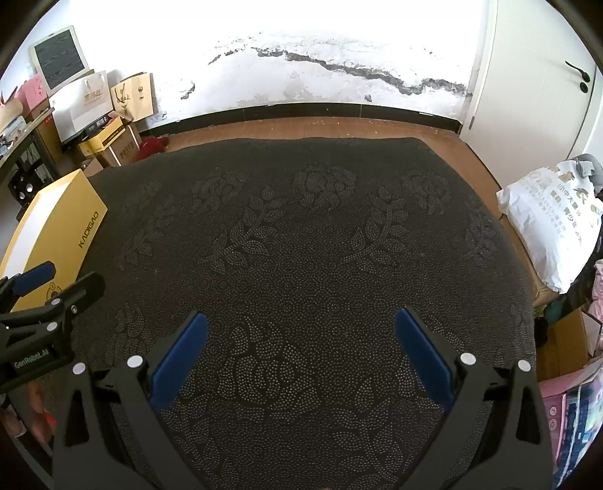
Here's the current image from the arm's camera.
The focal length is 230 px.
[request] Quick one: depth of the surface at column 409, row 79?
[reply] 110.3 cm
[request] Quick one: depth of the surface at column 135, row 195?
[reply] 33.8 cm
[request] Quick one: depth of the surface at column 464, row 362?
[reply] 6.0 cm
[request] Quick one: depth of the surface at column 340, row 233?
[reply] 27.0 cm
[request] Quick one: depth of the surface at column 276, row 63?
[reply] 108.2 cm
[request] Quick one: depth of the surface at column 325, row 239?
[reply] 26.6 cm
